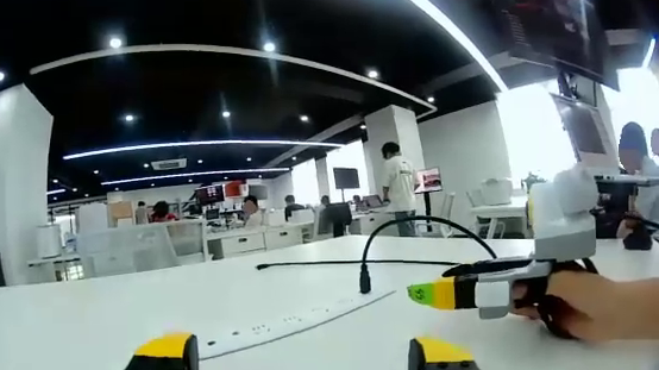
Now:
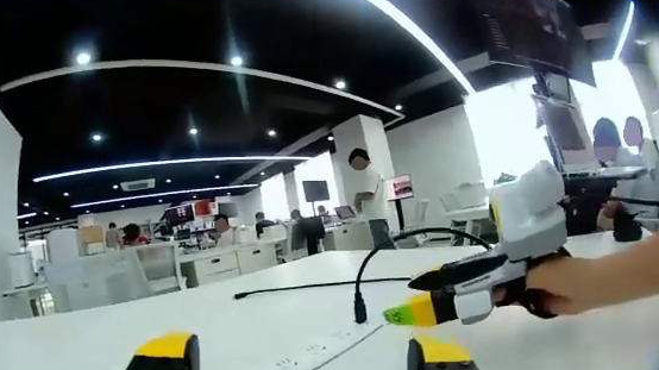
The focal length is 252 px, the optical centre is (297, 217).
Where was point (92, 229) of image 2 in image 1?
[121, 205]
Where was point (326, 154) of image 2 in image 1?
[358, 142]
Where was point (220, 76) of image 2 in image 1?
[253, 62]
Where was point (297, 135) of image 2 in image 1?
[330, 122]
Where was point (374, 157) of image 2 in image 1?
[404, 148]
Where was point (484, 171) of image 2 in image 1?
[513, 170]
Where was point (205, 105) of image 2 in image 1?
[237, 89]
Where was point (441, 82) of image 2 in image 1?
[472, 77]
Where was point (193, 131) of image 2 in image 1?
[225, 114]
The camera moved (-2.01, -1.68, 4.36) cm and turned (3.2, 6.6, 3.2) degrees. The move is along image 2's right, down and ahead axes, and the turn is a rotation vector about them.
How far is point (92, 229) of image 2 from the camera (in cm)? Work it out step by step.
Match in image 1: (121, 205)
Lens distortion: too large to triangulate
Depth ≈ 200.3 cm
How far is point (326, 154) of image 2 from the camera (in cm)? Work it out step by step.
Match in image 1: (358, 142)
Lens distortion: small
Corrected for the turn = (358, 142) rotated by (-3.2, -6.6, -3.2) degrees = (324, 156)
Parallax in x = 324 - 326 = -2 px, too small to triangulate
Depth ≈ 626.2 cm
